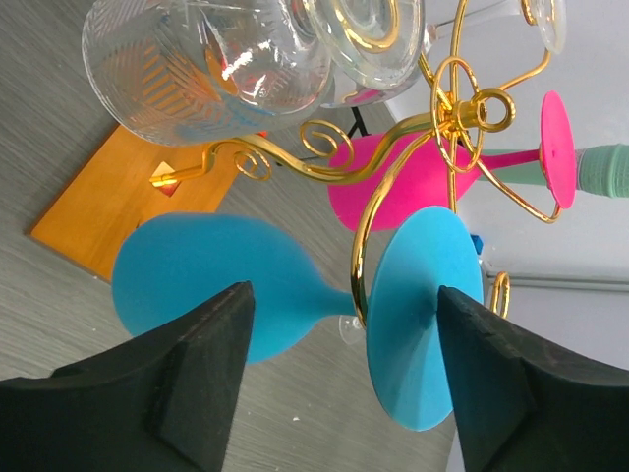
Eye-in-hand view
Prompt: If you measured from the camera, would the spot at (67, 337) or the spot at (339, 373) be closer?
Response: The spot at (67, 337).

Prompt: How far away does the spot at (461, 431) sit from the point where this was shot (centimeters)?
Response: About 11.1cm.

Prompt: The spot at (295, 66) or the spot at (32, 117), which one's closer?
Response: The spot at (295, 66).

Prompt: Is the gap between the camera and the spot at (565, 217) smaller than 100cm? (yes/no)
Response: Yes.

